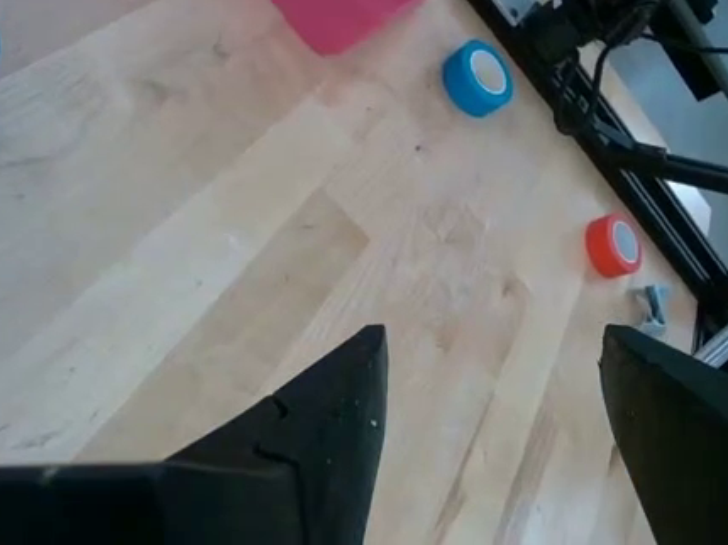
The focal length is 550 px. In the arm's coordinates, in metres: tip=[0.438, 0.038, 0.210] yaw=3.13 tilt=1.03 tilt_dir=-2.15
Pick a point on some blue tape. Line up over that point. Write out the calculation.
Blue tape: pixel (478, 82)
Going straight down, the gripper lands at: (160, 437)
Gap right in the picture ≈ 0.174 m
Gap up in the picture ≈ 0.289 m
Picture right, in the arm's axes = (cos(yaw), sin(yaw)) = (cos(3.13), sin(3.13)) = (-1.000, 0.012)
Picture up, in the arm's axes = (-sin(yaw), cos(yaw)) = (-0.012, -1.000)
Move = gap right * picture right + gap up * picture up = 0.174 * (-1.000, 0.012) + 0.289 * (-0.012, -1.000) = (-0.177, -0.287) m
New position = tip + move = (0.438, 0.038) + (-0.177, -0.287) = (0.261, -0.249) m
Length of the move = sqrt((-0.177)^2 + (-0.287)^2) = 0.337 m
Lined up before moving (within 0.02 m)? 0.337 >= 0.02, so no
